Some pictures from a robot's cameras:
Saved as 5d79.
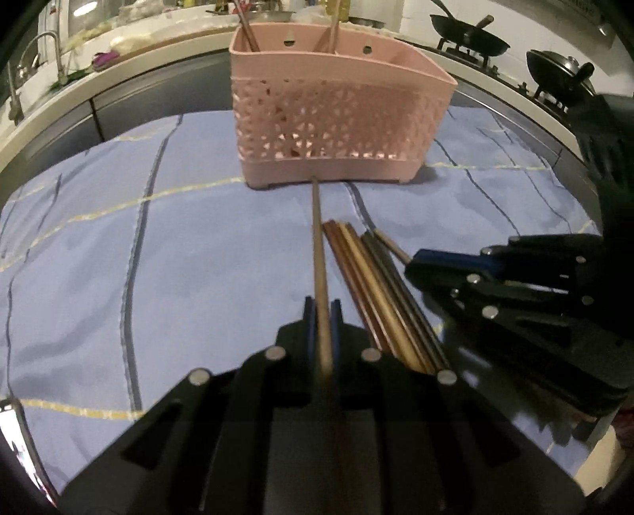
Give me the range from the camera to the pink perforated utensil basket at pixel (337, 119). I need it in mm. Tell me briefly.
Somewhere near 147 millimetres.
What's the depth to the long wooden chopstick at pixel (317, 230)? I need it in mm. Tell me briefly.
Roughly 156 millimetres from the viewpoint.
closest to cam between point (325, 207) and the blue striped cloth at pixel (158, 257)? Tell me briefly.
Going with the blue striped cloth at pixel (158, 257).
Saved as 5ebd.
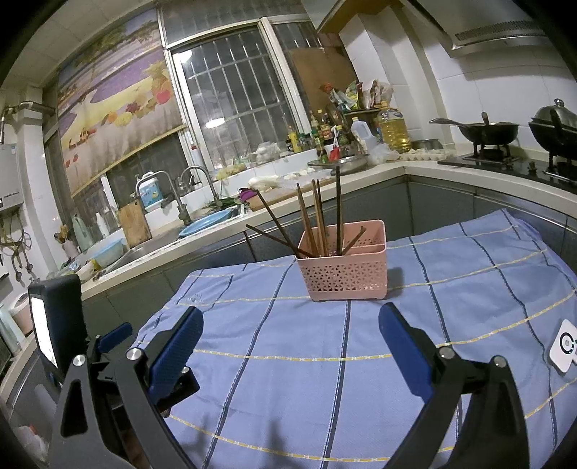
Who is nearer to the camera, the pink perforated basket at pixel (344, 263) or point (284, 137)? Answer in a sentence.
The pink perforated basket at pixel (344, 263) is nearer.
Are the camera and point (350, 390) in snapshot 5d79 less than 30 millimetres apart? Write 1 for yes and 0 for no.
0
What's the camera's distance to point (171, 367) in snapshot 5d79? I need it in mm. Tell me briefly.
Roughly 97 millimetres.
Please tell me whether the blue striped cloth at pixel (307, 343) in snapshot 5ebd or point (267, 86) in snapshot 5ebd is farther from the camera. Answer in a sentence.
That would be point (267, 86) in snapshot 5ebd.
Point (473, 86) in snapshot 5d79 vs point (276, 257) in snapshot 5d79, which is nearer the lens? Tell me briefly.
point (276, 257) in snapshot 5d79
